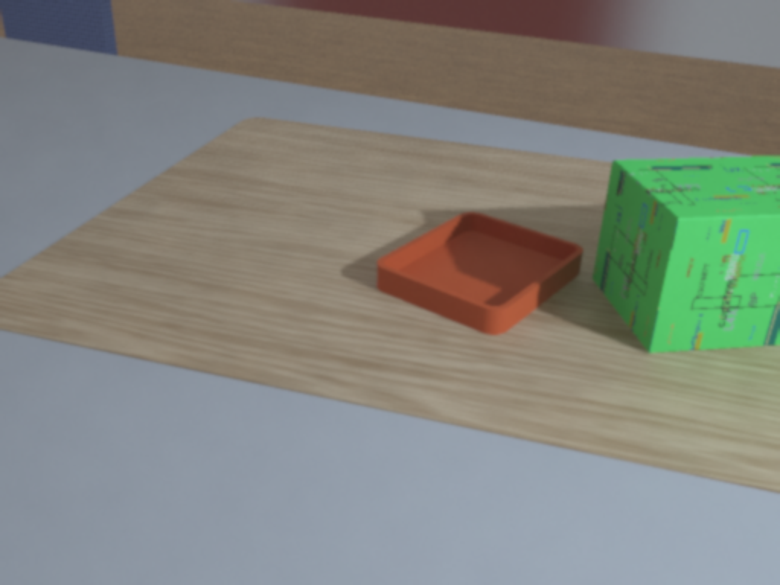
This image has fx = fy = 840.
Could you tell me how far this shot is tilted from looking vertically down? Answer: 61°.
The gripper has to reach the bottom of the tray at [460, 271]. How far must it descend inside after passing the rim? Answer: 1.0 centimetres.
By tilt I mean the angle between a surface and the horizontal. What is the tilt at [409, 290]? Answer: 90°.
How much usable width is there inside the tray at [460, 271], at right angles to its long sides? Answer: 6.3 centimetres.
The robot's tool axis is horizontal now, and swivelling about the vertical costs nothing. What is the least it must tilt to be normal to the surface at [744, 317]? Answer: 0°.
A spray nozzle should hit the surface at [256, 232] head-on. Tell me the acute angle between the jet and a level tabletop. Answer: 90°.
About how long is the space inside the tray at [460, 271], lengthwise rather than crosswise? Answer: 7.7 centimetres.
